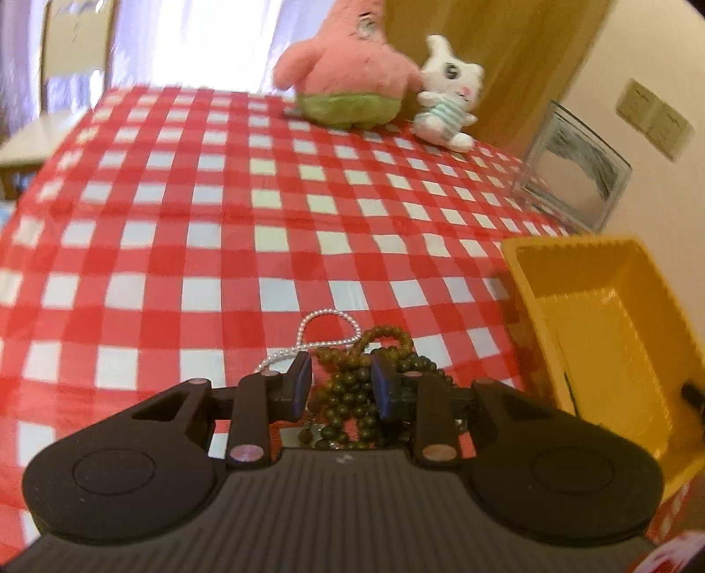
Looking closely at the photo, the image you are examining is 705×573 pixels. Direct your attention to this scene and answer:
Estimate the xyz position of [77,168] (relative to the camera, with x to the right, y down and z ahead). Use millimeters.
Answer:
(-263, -109, 231)

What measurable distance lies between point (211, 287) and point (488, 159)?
1.799 ft

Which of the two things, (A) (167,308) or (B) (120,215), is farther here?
(B) (120,215)

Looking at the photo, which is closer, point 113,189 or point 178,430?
point 178,430

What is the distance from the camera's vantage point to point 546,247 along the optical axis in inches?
10.65

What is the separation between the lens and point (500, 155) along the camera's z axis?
23.65 inches

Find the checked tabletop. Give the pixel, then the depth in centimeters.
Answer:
[211,246], 23.4 centimeters

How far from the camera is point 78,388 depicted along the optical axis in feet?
0.443

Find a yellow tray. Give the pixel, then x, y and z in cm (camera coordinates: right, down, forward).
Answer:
[617,334], at (31.1, 6.3, 27.4)

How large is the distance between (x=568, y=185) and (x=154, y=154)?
0.589 meters

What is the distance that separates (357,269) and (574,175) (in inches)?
17.00

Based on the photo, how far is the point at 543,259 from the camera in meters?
0.278

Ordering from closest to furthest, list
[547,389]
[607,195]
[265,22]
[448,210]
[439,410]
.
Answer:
[439,410] → [547,389] → [448,210] → [607,195] → [265,22]

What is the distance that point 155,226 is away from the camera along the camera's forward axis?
0.745 ft

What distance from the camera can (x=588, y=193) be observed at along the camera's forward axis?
43.7 centimetres

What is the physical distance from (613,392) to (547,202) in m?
0.335

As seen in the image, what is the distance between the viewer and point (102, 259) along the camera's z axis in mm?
192

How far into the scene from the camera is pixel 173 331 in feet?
0.600

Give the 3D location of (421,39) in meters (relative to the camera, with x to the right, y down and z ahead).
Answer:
(0.126, -0.391, 0.423)
